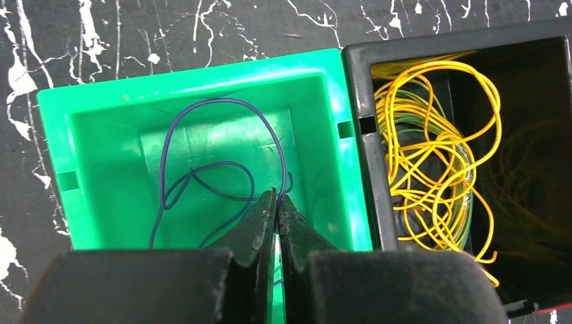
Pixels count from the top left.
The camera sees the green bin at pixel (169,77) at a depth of 0.11 m.
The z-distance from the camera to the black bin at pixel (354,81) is 0.12 m.
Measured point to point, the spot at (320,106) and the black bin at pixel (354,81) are 0.02 m apart.
